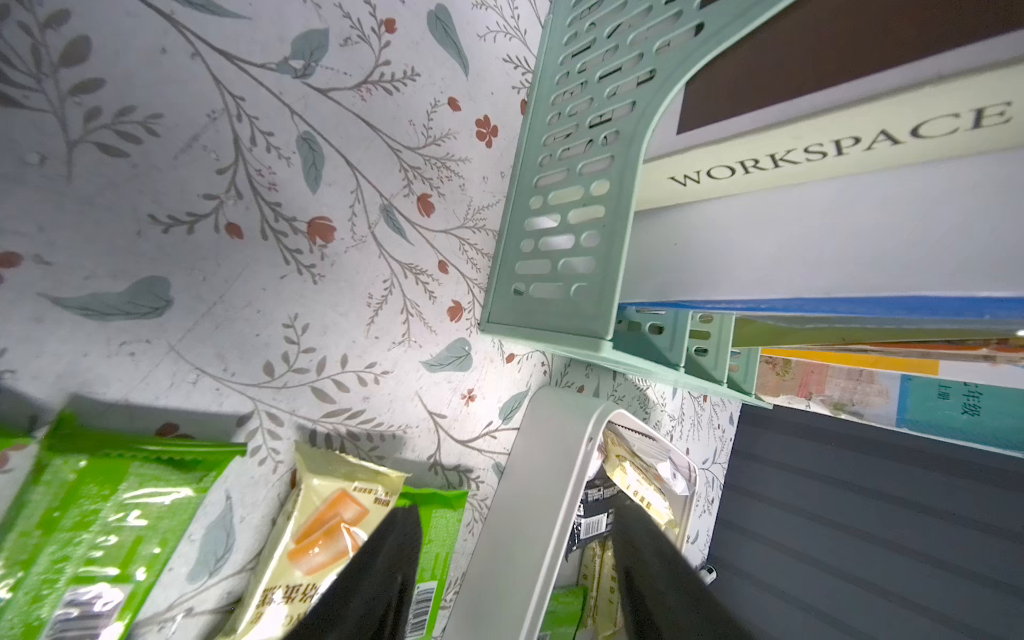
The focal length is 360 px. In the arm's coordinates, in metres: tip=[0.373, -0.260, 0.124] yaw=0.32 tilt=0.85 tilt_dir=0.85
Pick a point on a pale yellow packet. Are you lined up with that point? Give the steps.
Pale yellow packet: at (346, 492)
Where the gripper would land if lowered straight down: (354, 420)
Gap right in the picture ~ -0.010 m
Gap up in the picture ~ -0.023 m
Picture right, in the arm's axes = (cos(yaw), sin(yaw)) = (cos(0.32), sin(0.32)) = (0.949, 0.315)
Picture up, in the arm's axes = (-sin(yaw), cos(yaw)) = (-0.315, 0.949)
Move = gap right * picture right + gap up * picture up = -0.010 * (0.949, 0.315) + (-0.023) * (-0.315, 0.949) = (-0.002, -0.025) m
Goal = tip + move = (0.373, -0.260) + (-0.002, -0.025) = (0.371, -0.285) m
Distance to move = sqrt((-0.002)**2 + (-0.025)**2) = 0.025 m
Lined up (within 0.02 m)? 0.025 >= 0.02, so no
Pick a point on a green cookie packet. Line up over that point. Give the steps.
Green cookie packet: at (101, 512)
Where the gripper would land if lowered straight down: (354, 420)
Gap right in the picture ~ -0.079 m
Gap up in the picture ~ -0.003 m
Picture right, in the arm's axes = (cos(yaw), sin(yaw)) = (cos(0.32), sin(0.32)) = (0.949, 0.315)
Picture up, in the arm's axes = (-sin(yaw), cos(yaw)) = (-0.315, 0.949)
Move = gap right * picture right + gap up * picture up = -0.079 * (0.949, 0.315) + (-0.003) * (-0.315, 0.949) = (-0.074, -0.028) m
Goal = tip + move = (0.373, -0.260) + (-0.074, -0.028) = (0.299, -0.288) m
Distance to move = sqrt((-0.074)**2 + (-0.028)**2) = 0.079 m
Lined up before moving (within 0.02 m)? 0.079 >= 0.02, so no
